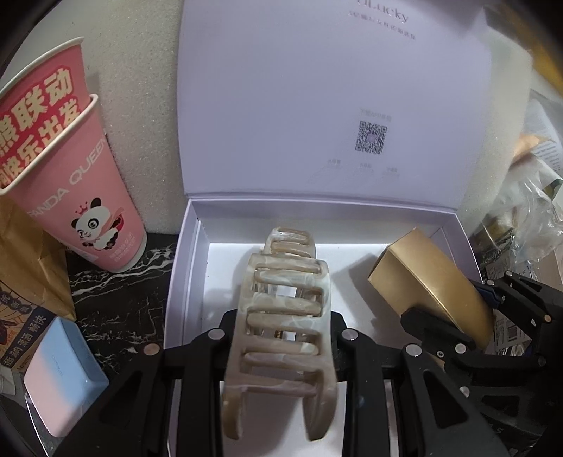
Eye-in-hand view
Q1. Is point column 223, row 303 less than 10 inches out from the lens?
1. No
2. Yes
A1. 2

Q2. So how far away from us is point column 209, row 94 in this picture?
1. 1.8 inches
2. 3.6 inches
3. 7.1 inches
4. 14.0 inches
A2. 2

Q3. point column 195, row 287 vs point column 376, row 295, which is further away
1. point column 195, row 287
2. point column 376, row 295
A3. 2

Q4. Which is closer: point column 326, row 80, point column 132, row 333?
1. point column 132, row 333
2. point column 326, row 80
A4. 2

Q5. What's the spatial distance between point column 195, row 287 and point column 132, row 333?
1. 3.0 inches
2. 5.5 inches
A5. 1

